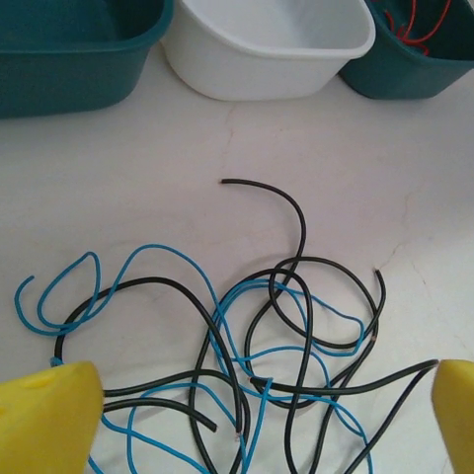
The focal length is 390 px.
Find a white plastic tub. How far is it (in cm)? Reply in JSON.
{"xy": [236, 49], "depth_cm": 23.2}
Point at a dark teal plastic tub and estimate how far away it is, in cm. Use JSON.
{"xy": [21, 58], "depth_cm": 16.8}
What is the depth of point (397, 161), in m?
0.35
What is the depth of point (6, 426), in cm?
6.4
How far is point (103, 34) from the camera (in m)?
0.26
